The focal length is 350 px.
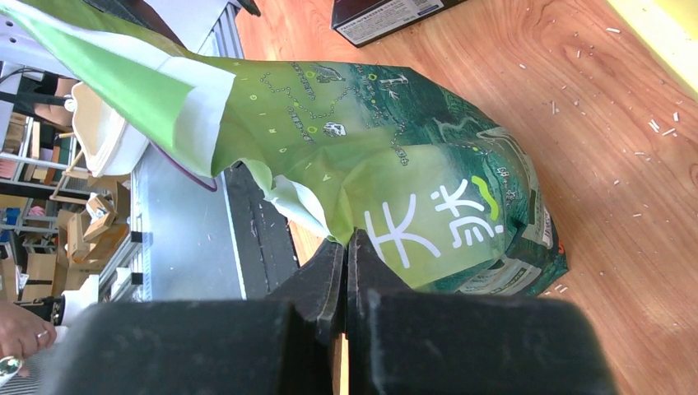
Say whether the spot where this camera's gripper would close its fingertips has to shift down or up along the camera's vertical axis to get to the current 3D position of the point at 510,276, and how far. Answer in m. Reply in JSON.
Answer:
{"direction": "down", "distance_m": 0.024}

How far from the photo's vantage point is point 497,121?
1.000 feet

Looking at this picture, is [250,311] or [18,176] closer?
[250,311]

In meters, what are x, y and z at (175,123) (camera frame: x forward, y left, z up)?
(0.136, 0.066, 0.028)

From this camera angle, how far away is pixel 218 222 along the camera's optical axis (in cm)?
60.9

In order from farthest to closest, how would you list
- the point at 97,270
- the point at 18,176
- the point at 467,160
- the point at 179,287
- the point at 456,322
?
the point at 18,176, the point at 97,270, the point at 179,287, the point at 467,160, the point at 456,322

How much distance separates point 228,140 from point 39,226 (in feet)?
17.725

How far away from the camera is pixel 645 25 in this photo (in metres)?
0.176

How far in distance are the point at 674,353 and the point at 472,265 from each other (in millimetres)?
159

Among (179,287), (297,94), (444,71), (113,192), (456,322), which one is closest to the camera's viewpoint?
(456,322)

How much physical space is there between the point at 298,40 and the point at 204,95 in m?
0.454

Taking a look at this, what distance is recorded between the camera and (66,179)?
4.118 m

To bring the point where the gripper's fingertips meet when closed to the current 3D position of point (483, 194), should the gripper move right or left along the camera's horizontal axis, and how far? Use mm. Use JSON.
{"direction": "right", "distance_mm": 71}

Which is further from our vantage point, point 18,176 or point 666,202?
point 18,176

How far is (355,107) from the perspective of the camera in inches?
8.40

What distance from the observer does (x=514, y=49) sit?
0.305 m

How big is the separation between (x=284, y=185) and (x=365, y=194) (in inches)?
1.46

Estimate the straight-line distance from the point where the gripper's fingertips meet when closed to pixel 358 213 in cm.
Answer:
1.5

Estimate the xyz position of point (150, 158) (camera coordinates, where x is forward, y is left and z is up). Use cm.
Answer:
(94.3, 52.4, 10.0)

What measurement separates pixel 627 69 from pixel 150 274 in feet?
2.897

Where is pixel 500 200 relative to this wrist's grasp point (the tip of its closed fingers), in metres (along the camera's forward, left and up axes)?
(0.017, -0.079, 0.016)

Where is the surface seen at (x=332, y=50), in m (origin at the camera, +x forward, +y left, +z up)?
(0.481, 0.017, 0.198)

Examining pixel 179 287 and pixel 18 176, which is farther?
pixel 18 176

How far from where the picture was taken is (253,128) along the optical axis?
0.598ft

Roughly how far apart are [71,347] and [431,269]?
0.135 meters

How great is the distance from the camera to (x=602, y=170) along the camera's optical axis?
9.69 inches

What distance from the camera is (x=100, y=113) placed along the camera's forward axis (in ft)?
3.504
